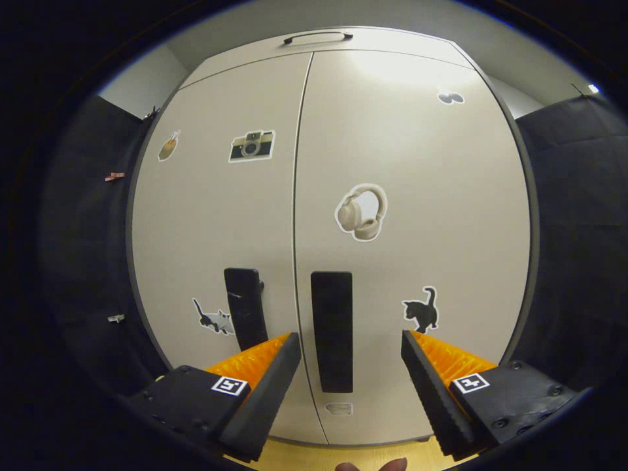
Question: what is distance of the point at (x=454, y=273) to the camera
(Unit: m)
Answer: From where the picture was taken, the point at (x=454, y=273) is about 0.156 metres away.

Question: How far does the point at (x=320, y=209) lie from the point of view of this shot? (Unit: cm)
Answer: The point at (x=320, y=209) has a depth from the camera of 17.8 centimetres.

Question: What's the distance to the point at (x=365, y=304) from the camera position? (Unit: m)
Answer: The point at (x=365, y=304) is at a depth of 0.170 metres.

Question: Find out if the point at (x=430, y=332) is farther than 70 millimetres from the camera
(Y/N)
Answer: Y

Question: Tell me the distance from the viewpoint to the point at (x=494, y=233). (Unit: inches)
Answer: Relative to the camera, the point at (x=494, y=233) sits at a depth of 5.8 inches.

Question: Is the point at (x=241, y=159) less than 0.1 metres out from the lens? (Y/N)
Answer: N

